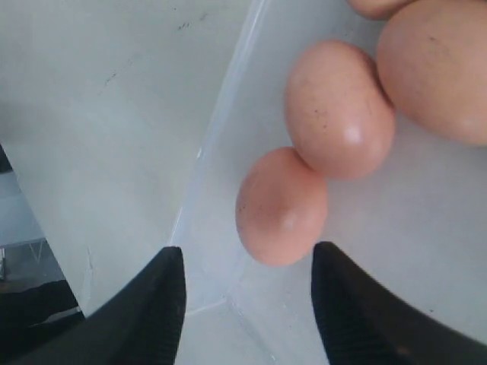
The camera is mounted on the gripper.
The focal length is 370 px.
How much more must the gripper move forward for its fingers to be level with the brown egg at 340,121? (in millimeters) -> 35mm in the pointing direction.
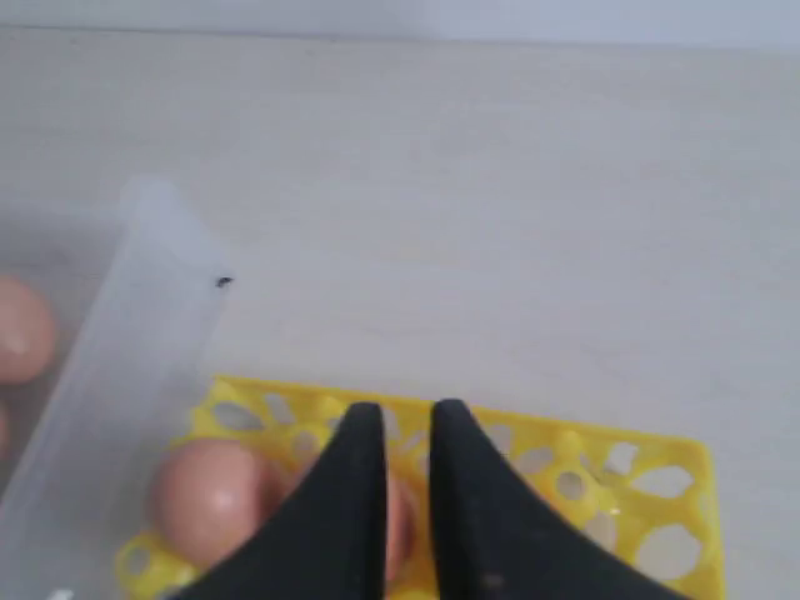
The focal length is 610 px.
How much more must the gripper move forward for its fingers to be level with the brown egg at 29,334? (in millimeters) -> 146mm in the pointing direction.
